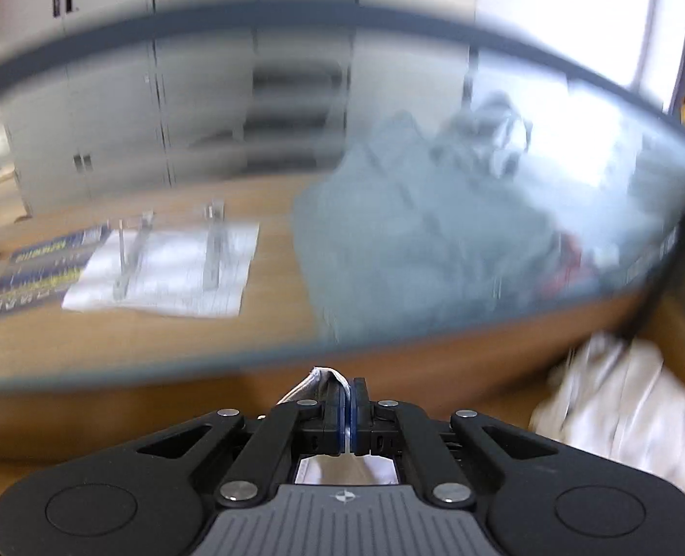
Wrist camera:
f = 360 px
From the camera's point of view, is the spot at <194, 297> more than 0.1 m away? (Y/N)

Y

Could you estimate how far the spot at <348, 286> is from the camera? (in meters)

0.209 m

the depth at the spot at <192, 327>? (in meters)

0.202 m

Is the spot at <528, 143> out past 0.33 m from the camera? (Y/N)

N

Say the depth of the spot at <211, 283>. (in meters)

0.189 m

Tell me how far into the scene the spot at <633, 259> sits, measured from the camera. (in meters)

0.279 m

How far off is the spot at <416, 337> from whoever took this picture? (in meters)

0.254 m

